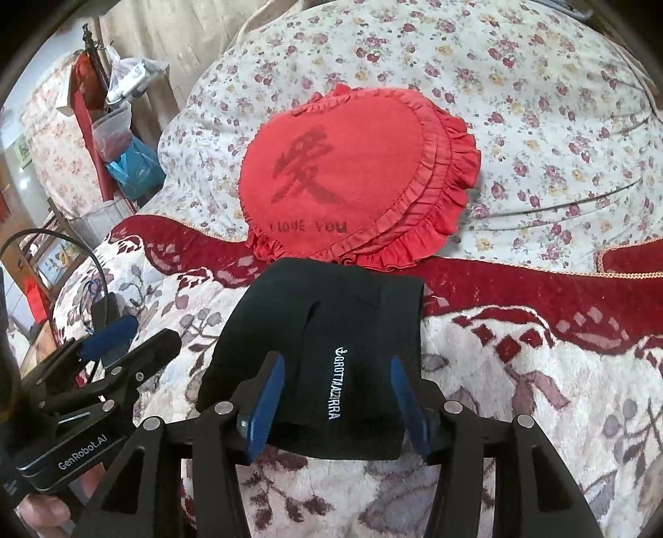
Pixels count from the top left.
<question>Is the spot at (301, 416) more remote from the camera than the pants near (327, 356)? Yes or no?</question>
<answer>No</answer>
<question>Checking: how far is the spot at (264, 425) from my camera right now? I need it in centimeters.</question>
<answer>8.1</answer>
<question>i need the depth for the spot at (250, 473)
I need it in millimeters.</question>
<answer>183</answer>
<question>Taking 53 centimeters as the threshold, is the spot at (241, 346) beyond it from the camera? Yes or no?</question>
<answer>No</answer>
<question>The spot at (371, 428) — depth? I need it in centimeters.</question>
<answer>16.9</answer>
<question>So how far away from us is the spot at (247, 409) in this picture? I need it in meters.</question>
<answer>0.078</answer>
